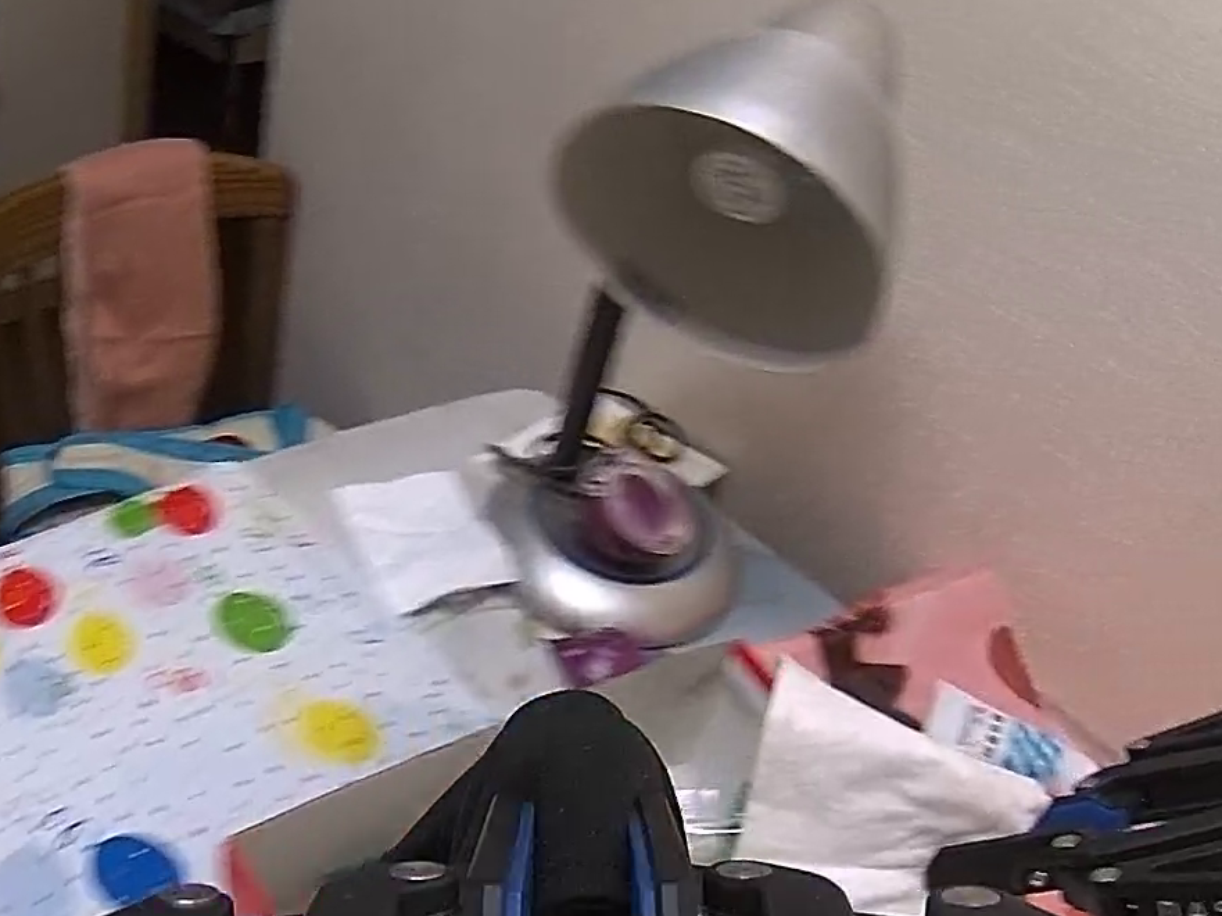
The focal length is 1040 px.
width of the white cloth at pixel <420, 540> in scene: 3.5 inches
